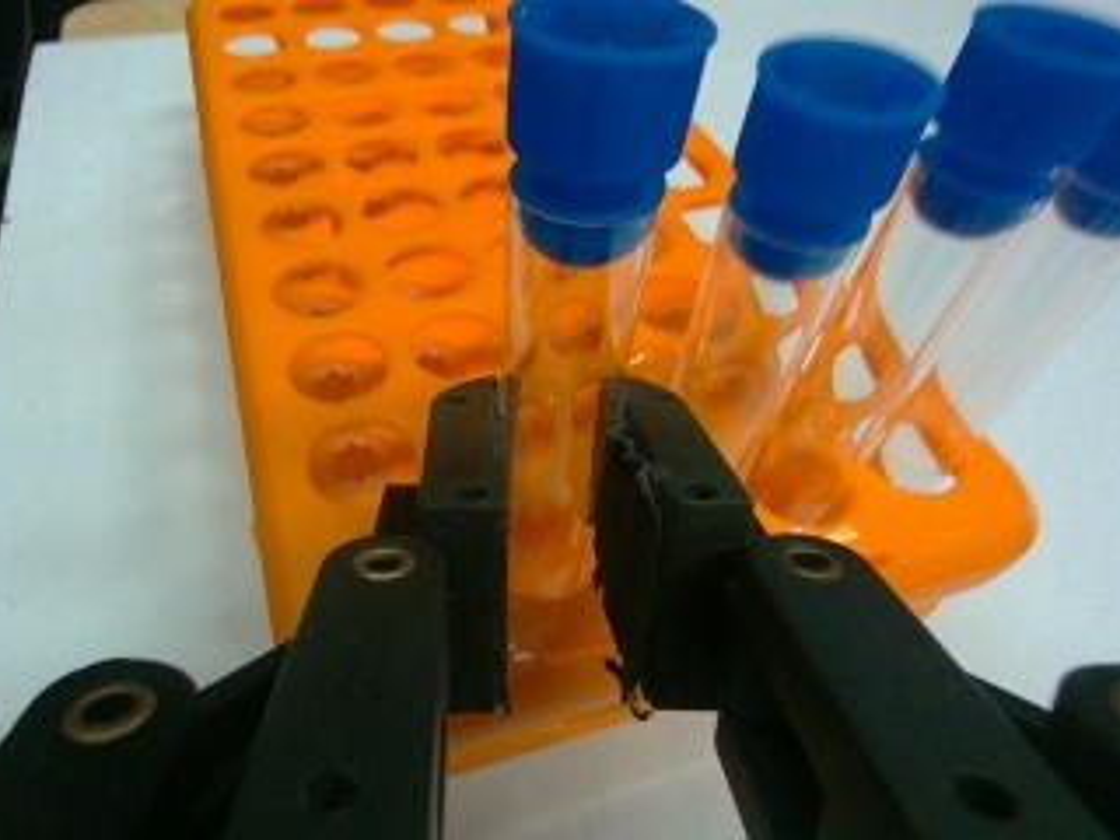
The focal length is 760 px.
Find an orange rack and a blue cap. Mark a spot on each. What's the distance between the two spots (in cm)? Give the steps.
Orange rack: pixel (348, 85), depth ~ 20.8 cm
Blue cap: pixel (607, 54), depth ~ 5.5 cm
Difference across the image ~ 8.0 cm
Depth difference = 20.8 - 5.5 = 15.3 cm
Total distance = sqrt(difference across the image**2 + depth difference**2) = sqrt(8.0**2 + 15.3**2) = 17.3 cm
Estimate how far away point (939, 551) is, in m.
0.121
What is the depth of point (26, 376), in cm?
19.9
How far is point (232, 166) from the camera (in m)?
0.179
